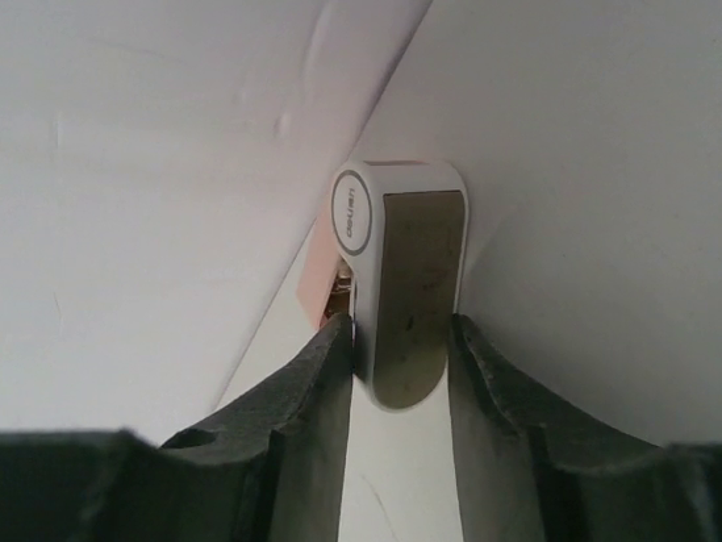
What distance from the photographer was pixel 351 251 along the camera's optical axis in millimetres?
126

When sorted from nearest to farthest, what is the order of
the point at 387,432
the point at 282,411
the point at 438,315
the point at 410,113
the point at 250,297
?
the point at 282,411 → the point at 438,315 → the point at 410,113 → the point at 387,432 → the point at 250,297

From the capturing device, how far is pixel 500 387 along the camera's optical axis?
0.093 metres

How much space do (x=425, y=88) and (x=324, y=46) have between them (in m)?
0.031

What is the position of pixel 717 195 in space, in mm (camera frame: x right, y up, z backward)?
(62, 13, -93)

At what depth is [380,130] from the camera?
173 mm

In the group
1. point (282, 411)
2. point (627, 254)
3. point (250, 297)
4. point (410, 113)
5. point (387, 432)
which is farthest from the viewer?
point (250, 297)

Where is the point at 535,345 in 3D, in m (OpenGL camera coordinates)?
(0.041, -0.017, -0.130)

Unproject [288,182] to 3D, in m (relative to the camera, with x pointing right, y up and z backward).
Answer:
(-0.024, 0.030, -0.195)

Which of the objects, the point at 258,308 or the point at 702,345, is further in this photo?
the point at 258,308

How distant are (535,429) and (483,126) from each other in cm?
8.4

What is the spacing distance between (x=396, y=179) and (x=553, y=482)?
0.083 metres

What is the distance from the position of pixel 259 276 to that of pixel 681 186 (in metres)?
0.167

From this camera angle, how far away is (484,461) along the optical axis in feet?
0.248

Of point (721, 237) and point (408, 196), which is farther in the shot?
point (408, 196)

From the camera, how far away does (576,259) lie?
0.118 m

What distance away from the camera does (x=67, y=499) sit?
34mm

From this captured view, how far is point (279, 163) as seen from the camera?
18.7 centimetres

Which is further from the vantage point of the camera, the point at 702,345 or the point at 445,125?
the point at 445,125

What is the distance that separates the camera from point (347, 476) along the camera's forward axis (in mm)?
209

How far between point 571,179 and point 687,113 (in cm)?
2.7

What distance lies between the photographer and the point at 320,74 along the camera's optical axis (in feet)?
0.538

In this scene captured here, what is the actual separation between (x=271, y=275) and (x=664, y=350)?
160 millimetres
